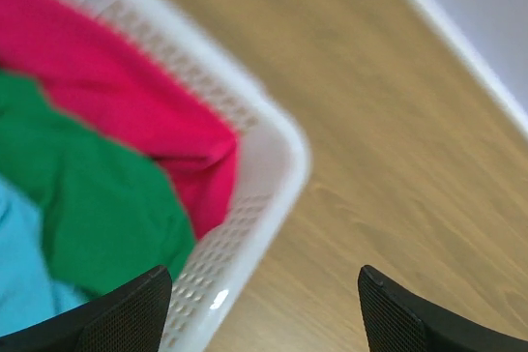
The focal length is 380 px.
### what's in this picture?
a blurry view of a white plastic basket holding pinkish-red, green and light blue cloth on a wood-look surface, with two dark gripper fingers at the bottom edge.

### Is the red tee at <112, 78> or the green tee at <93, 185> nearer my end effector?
The green tee

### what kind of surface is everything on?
a brown wood-grain surface

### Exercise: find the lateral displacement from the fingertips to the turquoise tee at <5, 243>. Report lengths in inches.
Left by 5.3 inches

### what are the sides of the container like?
perforated with rows of small holes

